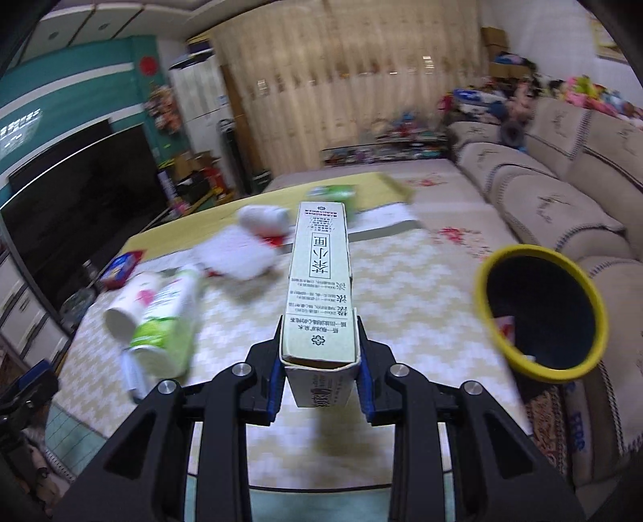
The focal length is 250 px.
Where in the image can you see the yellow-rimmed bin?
(539, 309)

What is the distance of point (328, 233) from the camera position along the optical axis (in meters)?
0.140

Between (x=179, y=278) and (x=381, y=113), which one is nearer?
(x=179, y=278)

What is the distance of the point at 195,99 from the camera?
6.314ft

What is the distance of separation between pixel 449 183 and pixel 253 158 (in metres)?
2.083

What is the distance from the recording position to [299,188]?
0.464 metres

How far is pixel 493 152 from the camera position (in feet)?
4.044

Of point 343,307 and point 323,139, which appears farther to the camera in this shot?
point 323,139

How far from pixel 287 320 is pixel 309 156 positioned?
9.716 feet

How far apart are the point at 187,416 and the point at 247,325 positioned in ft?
0.641

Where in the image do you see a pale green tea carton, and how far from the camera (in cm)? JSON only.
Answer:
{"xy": [320, 281], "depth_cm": 11.4}

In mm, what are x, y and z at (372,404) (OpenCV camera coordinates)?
(16, 42, 64)

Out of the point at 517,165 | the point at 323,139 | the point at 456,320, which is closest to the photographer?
the point at 456,320

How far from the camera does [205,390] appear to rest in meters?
0.067

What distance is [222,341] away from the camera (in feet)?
0.783

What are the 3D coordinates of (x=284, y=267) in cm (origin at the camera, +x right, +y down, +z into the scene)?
(-4.4, 0.6, 31.4)

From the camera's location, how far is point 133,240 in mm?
493

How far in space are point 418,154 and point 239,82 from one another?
2.184 m

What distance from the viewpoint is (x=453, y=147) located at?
174.4 cm
